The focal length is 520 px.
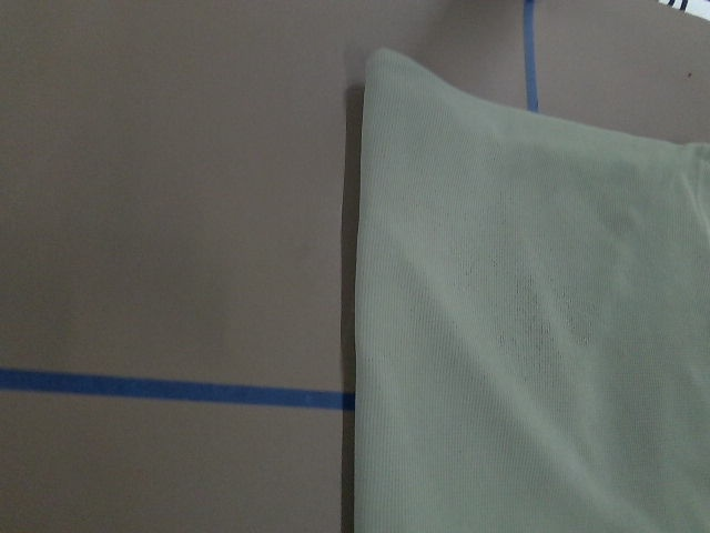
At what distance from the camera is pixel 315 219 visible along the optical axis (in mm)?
315

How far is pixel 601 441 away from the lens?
0.343m

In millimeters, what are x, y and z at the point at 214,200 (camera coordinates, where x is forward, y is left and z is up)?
(297, 81, 40)

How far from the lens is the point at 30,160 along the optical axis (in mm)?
269

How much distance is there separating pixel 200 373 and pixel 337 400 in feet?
0.250

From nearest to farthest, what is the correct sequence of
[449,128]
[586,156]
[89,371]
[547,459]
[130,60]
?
[89,371] < [130,60] < [547,459] < [449,128] < [586,156]

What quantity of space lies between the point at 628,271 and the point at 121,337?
0.352 m

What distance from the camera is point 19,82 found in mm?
277

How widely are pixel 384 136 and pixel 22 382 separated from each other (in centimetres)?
25.0

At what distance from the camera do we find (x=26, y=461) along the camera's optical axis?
23.5 centimetres

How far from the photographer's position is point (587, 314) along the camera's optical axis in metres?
0.366

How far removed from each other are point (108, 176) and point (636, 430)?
1.226 ft

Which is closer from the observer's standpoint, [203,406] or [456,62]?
[203,406]

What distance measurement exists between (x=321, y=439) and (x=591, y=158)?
0.304 meters

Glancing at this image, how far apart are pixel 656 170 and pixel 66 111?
0.438 metres

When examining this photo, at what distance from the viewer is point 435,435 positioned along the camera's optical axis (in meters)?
0.294

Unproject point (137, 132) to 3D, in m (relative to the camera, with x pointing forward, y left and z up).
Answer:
(0.292, 0.124, 0.077)

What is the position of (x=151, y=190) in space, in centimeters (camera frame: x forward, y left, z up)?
(28.6, 11.3, 4.4)

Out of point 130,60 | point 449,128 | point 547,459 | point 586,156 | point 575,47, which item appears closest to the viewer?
point 130,60

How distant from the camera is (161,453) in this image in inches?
10.02

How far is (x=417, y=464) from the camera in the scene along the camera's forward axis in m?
0.285

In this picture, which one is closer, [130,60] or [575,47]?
[130,60]

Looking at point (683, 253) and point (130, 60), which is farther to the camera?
point (683, 253)
